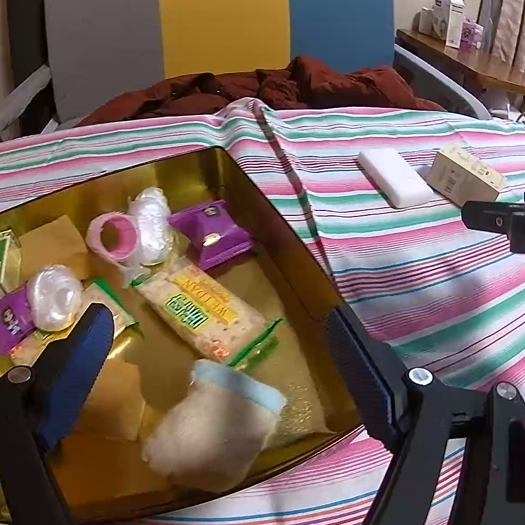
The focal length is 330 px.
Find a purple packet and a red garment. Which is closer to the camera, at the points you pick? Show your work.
Purple packet: at (218, 238), depth ≈ 27.1 cm
Red garment: at (306, 84), depth ≈ 73.5 cm
Comparison: 27.1 < 73.5
Closer to the camera: purple packet
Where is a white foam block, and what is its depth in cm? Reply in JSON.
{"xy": [402, 185], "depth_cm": 33.7}
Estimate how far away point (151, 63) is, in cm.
90.6
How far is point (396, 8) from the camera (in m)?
1.064
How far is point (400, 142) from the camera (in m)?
0.437
